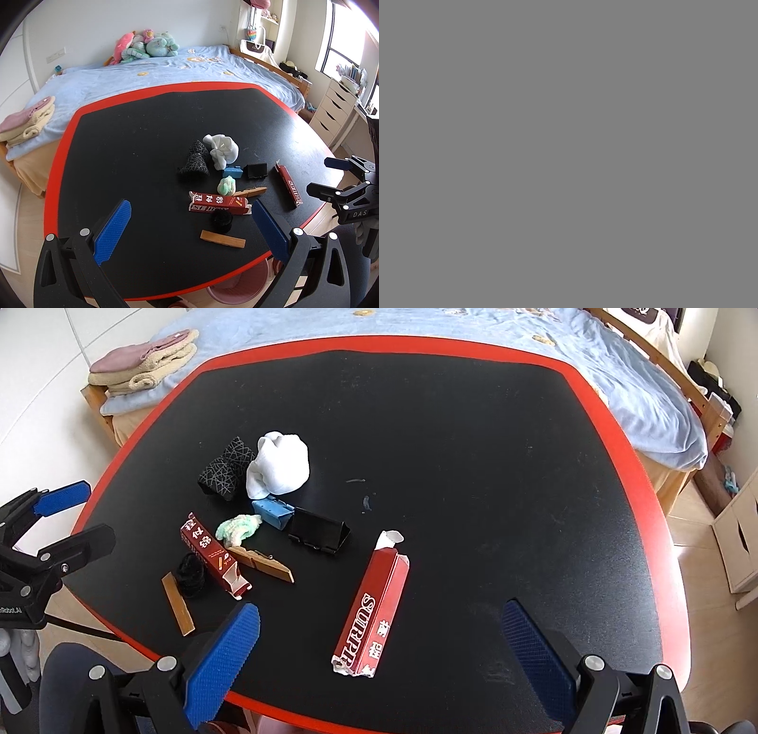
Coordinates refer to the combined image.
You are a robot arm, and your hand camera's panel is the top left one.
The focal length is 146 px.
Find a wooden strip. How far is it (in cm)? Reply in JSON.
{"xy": [222, 239], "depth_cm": 16.3}
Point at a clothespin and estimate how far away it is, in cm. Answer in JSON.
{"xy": [252, 191], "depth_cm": 19.9}
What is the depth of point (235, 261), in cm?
14.8
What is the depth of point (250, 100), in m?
0.408
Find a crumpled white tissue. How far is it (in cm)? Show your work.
Position in the image: (222, 151)
Edges: (216, 134), (229, 164)
Size in the image = √((229 − 216)² + (164 − 134)²) = 33 px
Actual size ≈ 5.3 cm
Depth = focal length × actual size ÷ size in the image = 146 × 5.3 ÷ 33 = 23.4 cm
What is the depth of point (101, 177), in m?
0.214
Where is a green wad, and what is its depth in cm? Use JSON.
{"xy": [227, 186], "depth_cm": 19.7}
